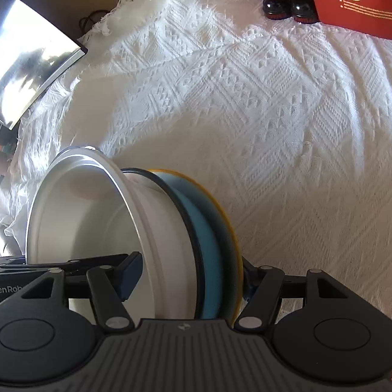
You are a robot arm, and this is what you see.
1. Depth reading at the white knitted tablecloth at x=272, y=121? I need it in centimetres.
19.6
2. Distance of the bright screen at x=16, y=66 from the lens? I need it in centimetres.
35.3
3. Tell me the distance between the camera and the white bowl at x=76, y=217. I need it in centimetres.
14.3
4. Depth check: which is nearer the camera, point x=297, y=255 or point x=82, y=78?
point x=297, y=255
